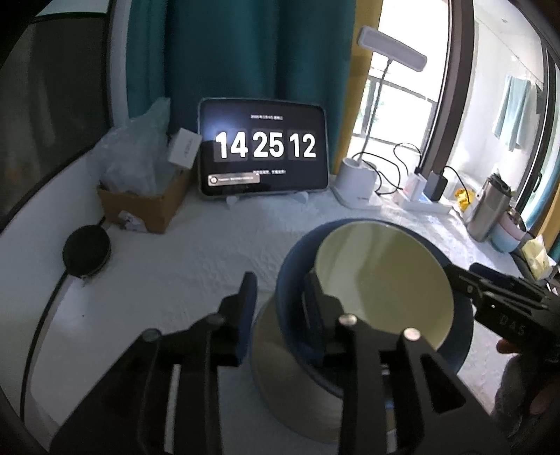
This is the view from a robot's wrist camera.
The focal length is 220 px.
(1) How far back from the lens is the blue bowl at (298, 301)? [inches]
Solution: ~5.3 in.
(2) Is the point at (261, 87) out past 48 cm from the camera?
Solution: No.
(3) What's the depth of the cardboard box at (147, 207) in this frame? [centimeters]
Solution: ~25.4 cm.
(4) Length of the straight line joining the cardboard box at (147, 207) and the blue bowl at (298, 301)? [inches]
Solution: ~9.4 in.
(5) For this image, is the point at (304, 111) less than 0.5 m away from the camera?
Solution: Yes.
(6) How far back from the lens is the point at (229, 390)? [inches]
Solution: ~5.9 in.
